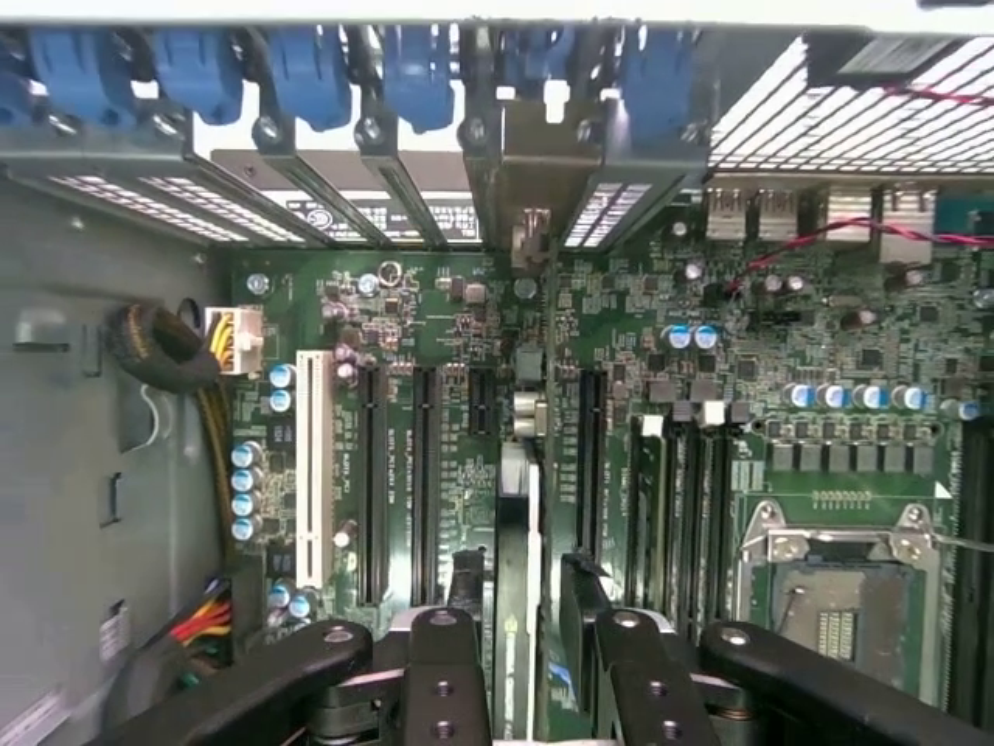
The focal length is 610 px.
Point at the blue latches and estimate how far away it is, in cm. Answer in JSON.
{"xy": [420, 70], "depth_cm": 10.3}
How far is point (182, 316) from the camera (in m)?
0.210
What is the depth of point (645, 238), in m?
0.225
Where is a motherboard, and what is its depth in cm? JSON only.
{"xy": [744, 313], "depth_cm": 22.4}
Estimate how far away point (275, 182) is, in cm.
14.3
